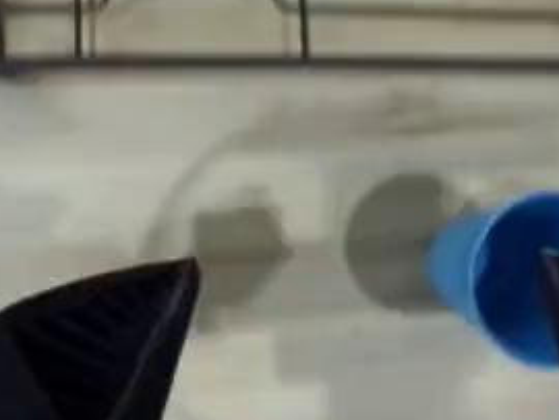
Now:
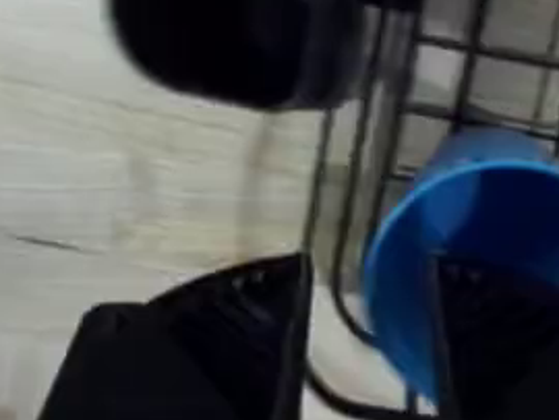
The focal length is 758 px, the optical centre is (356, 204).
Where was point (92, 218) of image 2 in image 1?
out of view
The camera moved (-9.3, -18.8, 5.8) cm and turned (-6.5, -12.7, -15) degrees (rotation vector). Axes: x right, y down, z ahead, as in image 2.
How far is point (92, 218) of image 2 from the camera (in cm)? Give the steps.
In image 1: out of view, so can't triangulate
Estimated depth ≈ 33.1 cm
